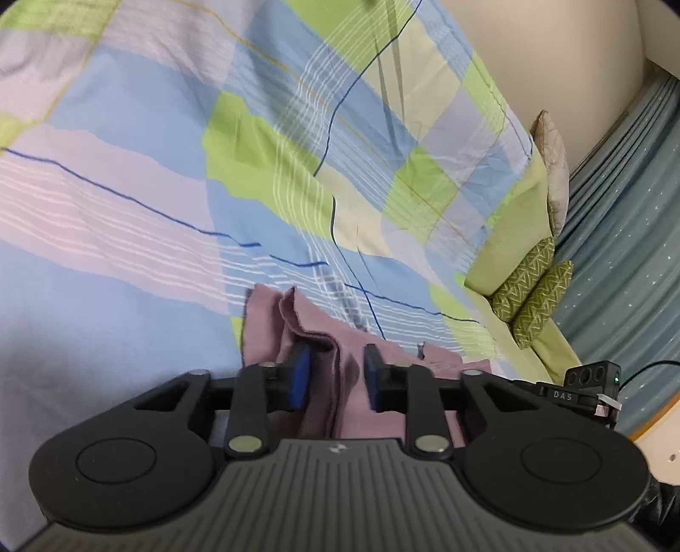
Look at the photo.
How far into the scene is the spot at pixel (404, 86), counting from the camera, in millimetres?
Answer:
The camera is 397 mm from the spot at pixel (404, 86).
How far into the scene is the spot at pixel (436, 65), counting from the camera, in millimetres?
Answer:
The camera is 397 mm from the spot at pixel (436, 65).
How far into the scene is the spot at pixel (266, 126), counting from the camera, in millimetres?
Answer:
The camera is 318 mm from the spot at pixel (266, 126).
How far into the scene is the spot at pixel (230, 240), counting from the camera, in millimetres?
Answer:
The camera is 212 mm from the spot at pixel (230, 240).
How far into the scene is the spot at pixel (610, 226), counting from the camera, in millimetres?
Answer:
The camera is 1201 mm from the spot at pixel (610, 226).
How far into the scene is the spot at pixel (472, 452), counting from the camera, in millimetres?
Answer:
The camera is 55 mm from the spot at pixel (472, 452).
